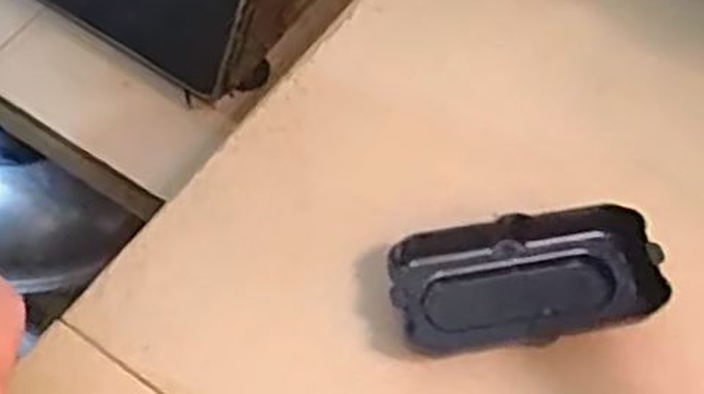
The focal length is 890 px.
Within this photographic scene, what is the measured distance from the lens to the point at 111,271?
15.22 inches

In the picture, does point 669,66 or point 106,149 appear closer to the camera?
point 669,66

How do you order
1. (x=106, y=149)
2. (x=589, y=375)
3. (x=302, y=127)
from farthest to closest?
(x=106, y=149) → (x=302, y=127) → (x=589, y=375)

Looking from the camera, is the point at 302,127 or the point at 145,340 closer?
the point at 145,340

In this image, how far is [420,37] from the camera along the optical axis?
0.461 m

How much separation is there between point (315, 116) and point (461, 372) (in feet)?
0.464

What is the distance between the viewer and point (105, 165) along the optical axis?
21.52 inches

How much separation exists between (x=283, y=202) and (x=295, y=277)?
0.037 meters

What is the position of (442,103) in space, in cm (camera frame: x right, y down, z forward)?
(4.5, -4.6, 43.9)

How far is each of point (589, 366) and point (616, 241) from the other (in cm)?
5.5

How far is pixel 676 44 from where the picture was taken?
1.490 feet

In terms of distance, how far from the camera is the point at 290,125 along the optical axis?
426 millimetres

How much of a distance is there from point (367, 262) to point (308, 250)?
2.7 centimetres

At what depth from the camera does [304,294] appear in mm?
388

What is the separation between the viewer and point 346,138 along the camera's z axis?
16.75 inches

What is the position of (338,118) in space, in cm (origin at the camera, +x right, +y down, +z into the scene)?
(-0.7, -3.8, 43.0)

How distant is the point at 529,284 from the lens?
0.387 meters

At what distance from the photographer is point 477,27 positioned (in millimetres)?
463

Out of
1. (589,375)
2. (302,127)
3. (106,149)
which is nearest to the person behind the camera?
(589,375)

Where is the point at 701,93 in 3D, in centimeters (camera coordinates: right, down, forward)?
(17.1, -5.1, 43.4)

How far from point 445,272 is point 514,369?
1.96 inches

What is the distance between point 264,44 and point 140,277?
20.1cm

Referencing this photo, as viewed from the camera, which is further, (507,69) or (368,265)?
(507,69)
